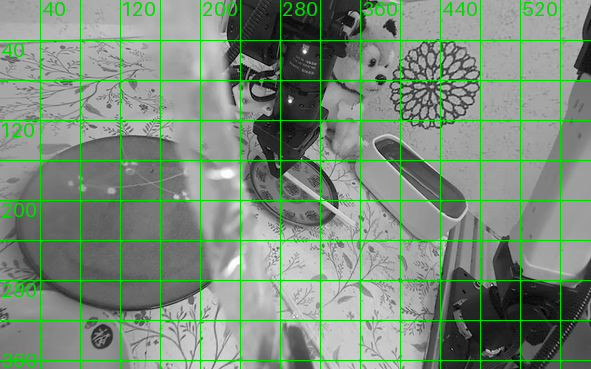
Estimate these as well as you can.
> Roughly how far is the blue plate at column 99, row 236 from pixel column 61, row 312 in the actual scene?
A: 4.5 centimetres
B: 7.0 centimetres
B
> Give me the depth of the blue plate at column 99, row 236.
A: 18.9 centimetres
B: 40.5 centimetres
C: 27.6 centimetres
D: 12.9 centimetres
C
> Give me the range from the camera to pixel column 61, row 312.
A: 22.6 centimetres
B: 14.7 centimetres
A
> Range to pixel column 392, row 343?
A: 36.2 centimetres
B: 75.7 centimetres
A
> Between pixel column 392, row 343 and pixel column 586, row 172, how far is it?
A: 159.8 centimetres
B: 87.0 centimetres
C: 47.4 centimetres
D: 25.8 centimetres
D
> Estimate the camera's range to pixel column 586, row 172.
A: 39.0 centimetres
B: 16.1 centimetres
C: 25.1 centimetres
C
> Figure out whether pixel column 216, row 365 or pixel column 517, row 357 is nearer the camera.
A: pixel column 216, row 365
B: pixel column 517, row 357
A
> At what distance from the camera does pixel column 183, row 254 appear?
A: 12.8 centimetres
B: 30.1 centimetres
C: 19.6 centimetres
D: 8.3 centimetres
B
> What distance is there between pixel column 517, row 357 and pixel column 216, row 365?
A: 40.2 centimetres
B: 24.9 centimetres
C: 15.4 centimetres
A
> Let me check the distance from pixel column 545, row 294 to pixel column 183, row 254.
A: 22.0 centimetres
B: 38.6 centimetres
B
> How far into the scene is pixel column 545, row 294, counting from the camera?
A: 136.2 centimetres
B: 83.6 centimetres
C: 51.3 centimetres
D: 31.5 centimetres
D
